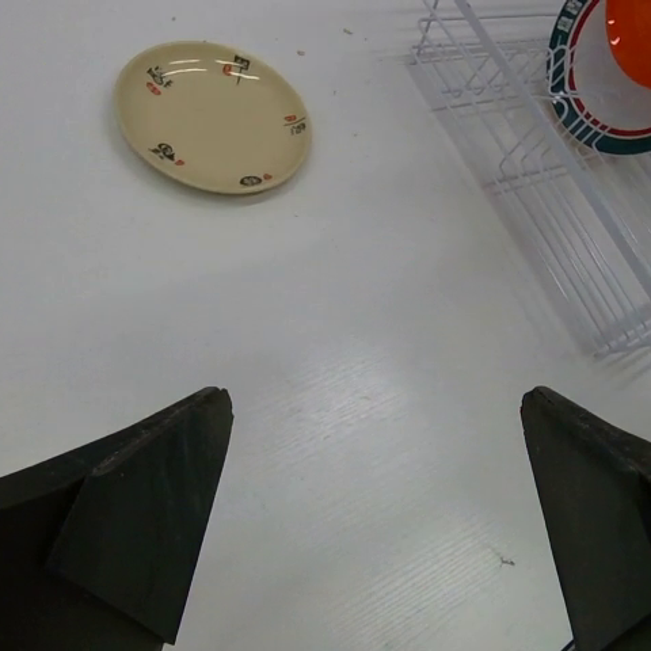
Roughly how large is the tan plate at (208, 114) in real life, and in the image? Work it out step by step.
True size ≈ 14.8 cm
Opposite edges: (123, 72), (301, 161)
Size in the image = √((301 − 123)² + (161 − 72)²) = 199 px
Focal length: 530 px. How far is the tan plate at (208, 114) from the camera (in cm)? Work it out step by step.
Depth = focal length × true size / size in the image = 530 × 14.8 / 199 = 39.4 cm
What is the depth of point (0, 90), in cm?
37.4
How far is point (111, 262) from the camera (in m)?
0.36
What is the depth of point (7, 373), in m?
0.31
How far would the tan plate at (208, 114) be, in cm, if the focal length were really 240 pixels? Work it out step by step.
Depth = focal length × true size / size in the image = 240 × 14.8 / 199 = 17.8 cm
